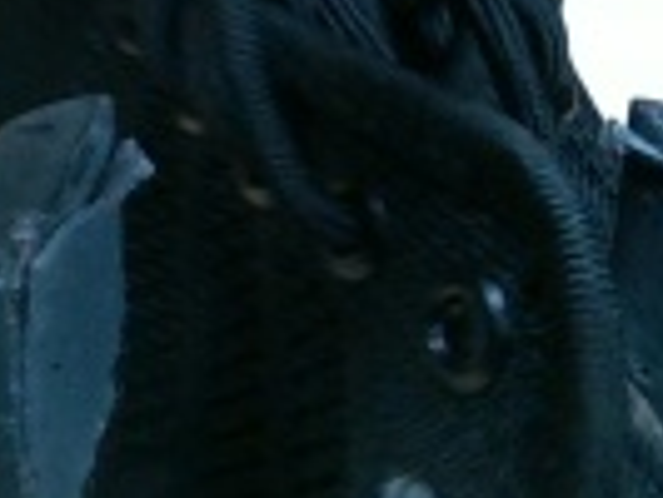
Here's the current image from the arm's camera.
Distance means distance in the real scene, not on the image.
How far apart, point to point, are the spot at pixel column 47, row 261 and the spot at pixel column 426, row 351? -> Roughly 3.3 centimetres.
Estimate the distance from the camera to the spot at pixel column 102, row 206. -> Roughly 8.7 centimetres.
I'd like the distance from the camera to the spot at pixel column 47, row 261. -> Roughly 7.7 centimetres.
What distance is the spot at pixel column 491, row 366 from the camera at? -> Roughly 8.8 centimetres.
